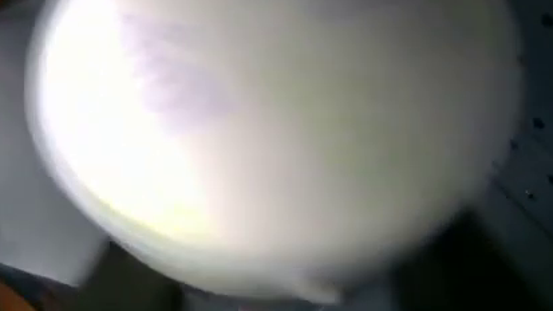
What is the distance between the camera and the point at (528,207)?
I'd say 25.7 cm.
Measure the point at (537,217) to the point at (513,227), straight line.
The distance is about 1.4 cm.
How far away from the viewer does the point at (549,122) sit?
Roughly 21.8 cm from the viewpoint.
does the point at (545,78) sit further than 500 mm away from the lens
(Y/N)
N.
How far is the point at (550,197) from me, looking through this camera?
Close to 24.2 cm.
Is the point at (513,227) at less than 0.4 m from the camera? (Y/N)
Y.
